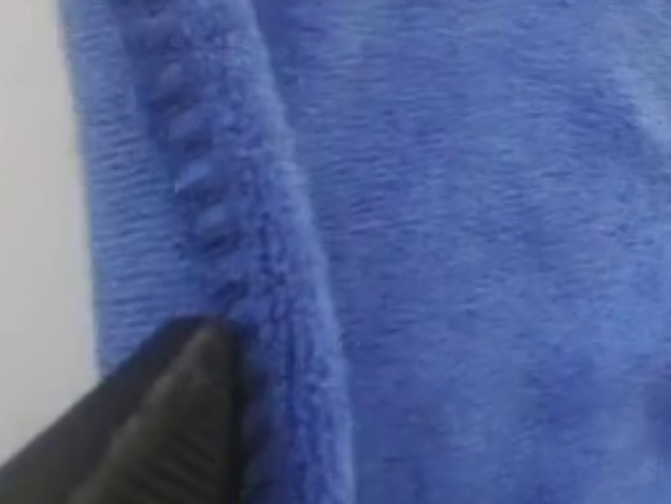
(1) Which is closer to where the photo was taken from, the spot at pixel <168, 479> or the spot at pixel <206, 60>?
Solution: spot at pixel <168, 479>
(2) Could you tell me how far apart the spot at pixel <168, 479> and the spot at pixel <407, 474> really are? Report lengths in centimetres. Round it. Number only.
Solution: 7
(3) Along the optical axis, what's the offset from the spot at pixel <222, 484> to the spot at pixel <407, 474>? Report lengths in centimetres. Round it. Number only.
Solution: 5
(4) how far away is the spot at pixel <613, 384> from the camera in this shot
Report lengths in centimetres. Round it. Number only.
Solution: 20
